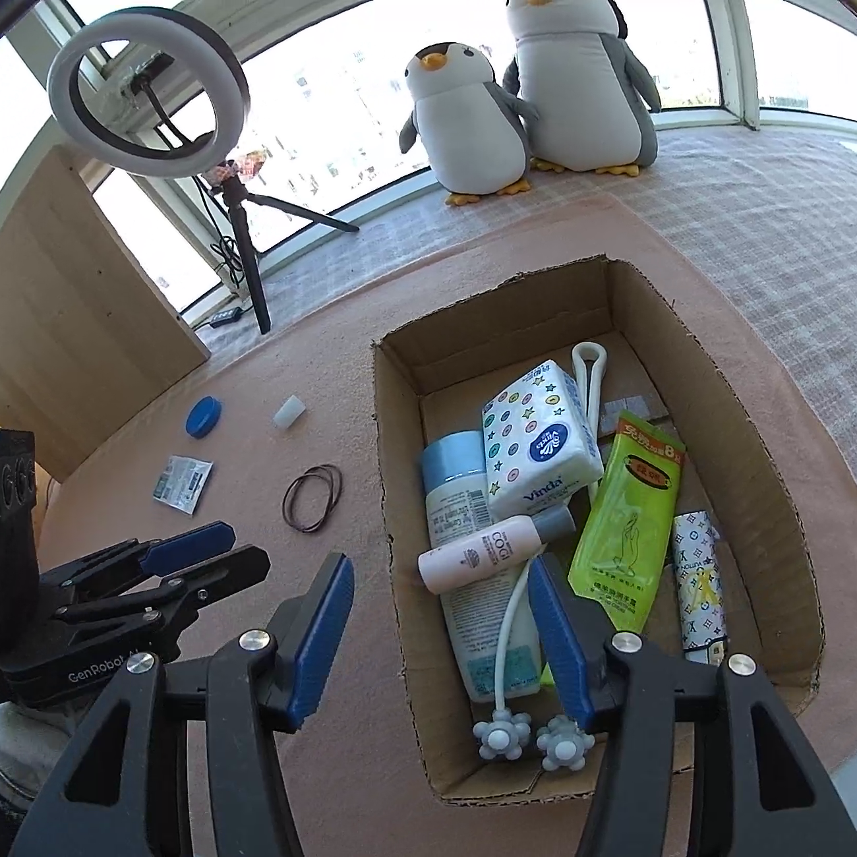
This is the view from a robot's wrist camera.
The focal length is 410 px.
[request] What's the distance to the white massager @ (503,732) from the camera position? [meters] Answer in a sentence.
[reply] Along the camera's viewing axis, the white massager @ (503,732) is 0.134 m out.
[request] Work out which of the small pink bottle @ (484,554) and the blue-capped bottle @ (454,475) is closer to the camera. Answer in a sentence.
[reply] Comparing how far the small pink bottle @ (484,554) and the blue-capped bottle @ (454,475) are from the camera, the nearer is the small pink bottle.
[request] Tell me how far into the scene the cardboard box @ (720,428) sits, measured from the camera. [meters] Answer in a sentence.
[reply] The cardboard box @ (720,428) has a depth from the camera of 0.165 m.
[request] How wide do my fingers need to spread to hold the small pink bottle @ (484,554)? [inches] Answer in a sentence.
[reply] The physical width of the small pink bottle @ (484,554) comes out to 0.8 in.
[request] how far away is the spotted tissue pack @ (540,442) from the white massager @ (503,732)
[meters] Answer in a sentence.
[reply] The white massager @ (503,732) and the spotted tissue pack @ (540,442) sit about 0.127 m from each other.
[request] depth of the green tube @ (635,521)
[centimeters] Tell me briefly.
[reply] The green tube @ (635,521) sits 17.1 cm from the camera.
